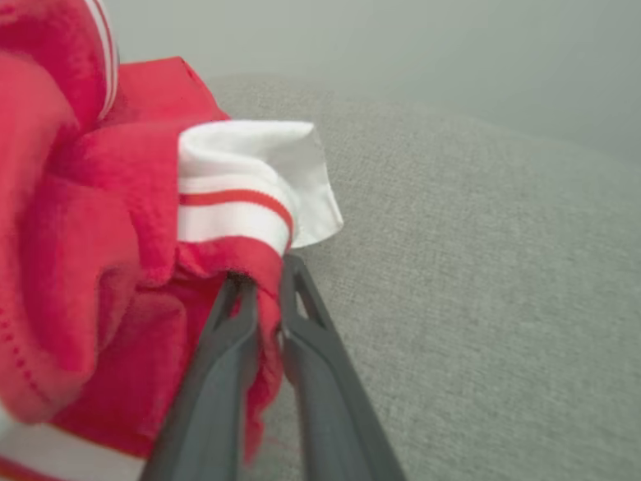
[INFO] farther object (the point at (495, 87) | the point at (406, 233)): The point at (495, 87)
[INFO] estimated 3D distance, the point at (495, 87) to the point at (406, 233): 48.0 centimetres
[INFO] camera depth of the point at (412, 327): 16.2 centimetres
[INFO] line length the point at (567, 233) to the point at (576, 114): 44.7 centimetres
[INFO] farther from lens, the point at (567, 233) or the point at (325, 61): The point at (325, 61)
